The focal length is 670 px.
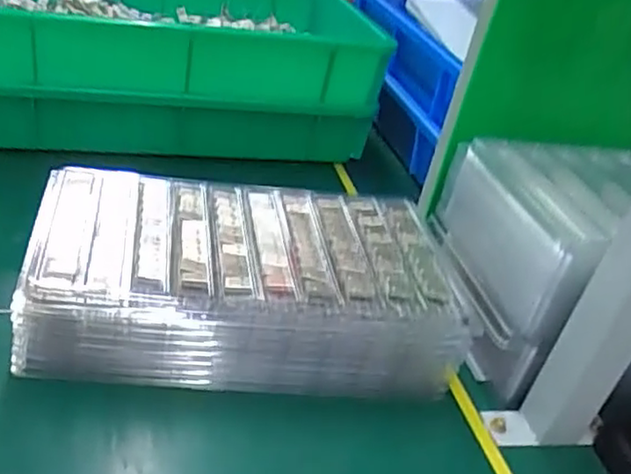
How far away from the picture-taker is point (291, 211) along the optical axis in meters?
0.53

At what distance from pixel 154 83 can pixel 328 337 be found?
1.178 ft

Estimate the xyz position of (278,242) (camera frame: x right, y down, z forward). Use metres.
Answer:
(-0.028, 0.004, 0.485)

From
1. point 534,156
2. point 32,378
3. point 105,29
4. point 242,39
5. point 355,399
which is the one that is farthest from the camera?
point 242,39

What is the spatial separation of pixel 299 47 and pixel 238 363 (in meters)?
0.38

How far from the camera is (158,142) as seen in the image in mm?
720

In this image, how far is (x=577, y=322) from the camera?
17.20 inches

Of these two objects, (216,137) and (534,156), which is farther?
(216,137)

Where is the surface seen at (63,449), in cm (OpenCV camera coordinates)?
(-15.3, 12.9, 38.6)

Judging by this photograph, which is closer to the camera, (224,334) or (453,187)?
(224,334)

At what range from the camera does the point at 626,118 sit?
69.4 cm

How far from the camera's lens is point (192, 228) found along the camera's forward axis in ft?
1.56

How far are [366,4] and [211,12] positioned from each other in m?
0.21

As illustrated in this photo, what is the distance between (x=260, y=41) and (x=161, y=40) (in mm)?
99

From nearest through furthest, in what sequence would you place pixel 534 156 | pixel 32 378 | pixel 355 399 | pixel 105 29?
1. pixel 32 378
2. pixel 355 399
3. pixel 534 156
4. pixel 105 29

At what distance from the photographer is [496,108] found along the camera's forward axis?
2.157 feet

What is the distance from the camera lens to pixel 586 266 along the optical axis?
1.389ft

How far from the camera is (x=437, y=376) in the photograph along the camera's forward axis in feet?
1.53

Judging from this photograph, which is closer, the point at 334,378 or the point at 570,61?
the point at 334,378

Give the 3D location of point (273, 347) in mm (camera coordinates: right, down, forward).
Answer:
(-28, 73, 438)

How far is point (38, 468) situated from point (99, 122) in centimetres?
40.9

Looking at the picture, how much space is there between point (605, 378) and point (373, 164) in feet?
1.40

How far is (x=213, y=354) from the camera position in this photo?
0.43m
